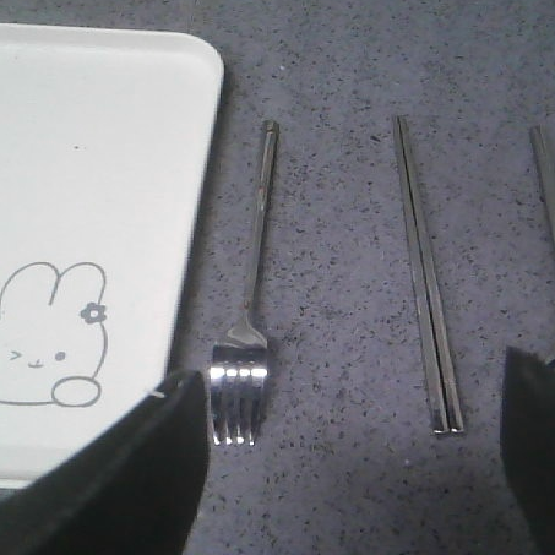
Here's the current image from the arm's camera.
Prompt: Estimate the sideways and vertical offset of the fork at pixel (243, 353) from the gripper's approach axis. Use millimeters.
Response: left 51 mm, down 71 mm

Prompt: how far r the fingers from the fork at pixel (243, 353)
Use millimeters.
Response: 168 mm

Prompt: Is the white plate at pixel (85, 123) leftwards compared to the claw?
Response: yes

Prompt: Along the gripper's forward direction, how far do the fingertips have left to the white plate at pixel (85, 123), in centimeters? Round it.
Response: 25 cm

